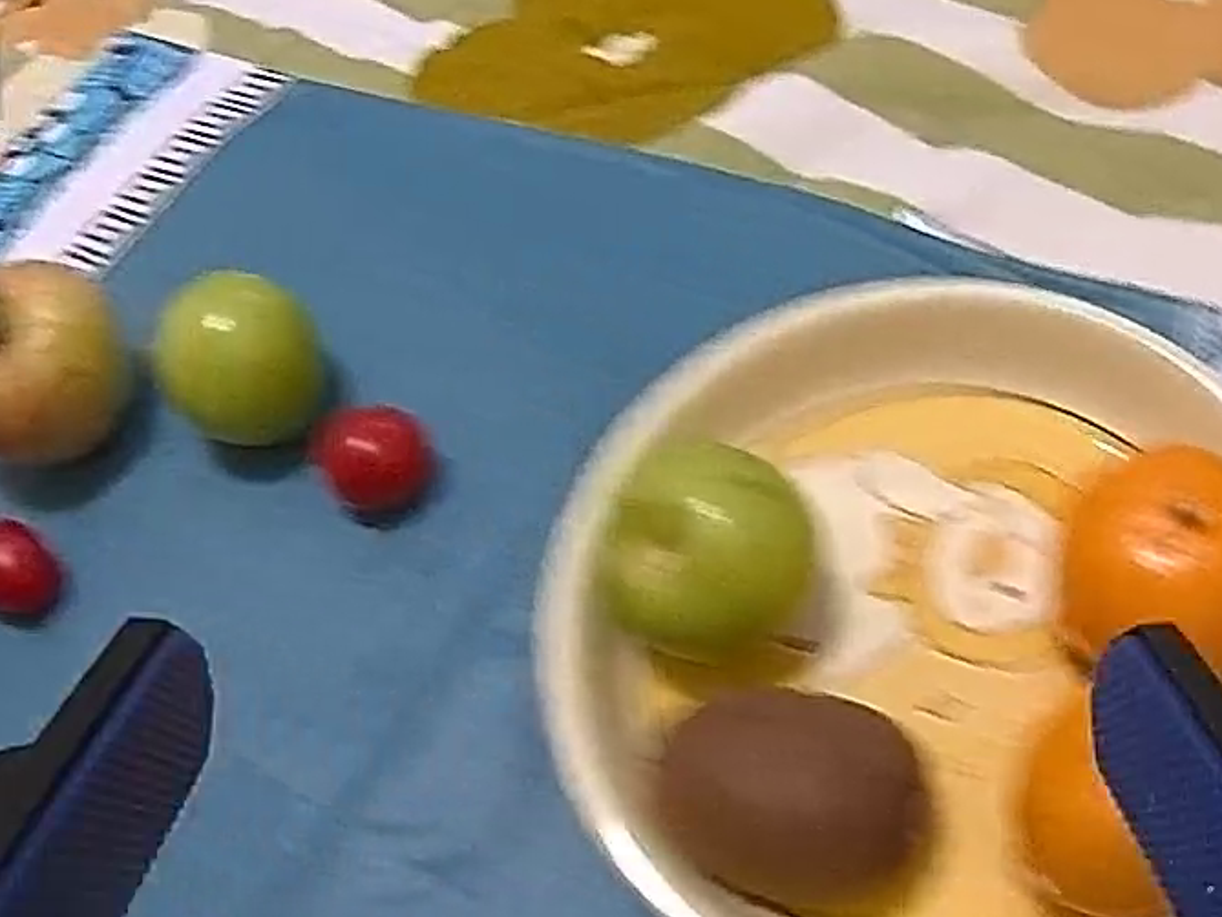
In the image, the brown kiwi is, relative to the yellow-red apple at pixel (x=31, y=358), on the right.
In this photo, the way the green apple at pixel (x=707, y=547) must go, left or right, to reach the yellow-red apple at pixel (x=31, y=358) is left.
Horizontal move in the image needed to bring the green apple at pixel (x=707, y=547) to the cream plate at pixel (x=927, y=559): right.
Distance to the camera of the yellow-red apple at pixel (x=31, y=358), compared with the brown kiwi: farther.
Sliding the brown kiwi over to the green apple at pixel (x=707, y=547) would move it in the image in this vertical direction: up.
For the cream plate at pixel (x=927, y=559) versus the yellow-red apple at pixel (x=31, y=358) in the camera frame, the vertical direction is down.
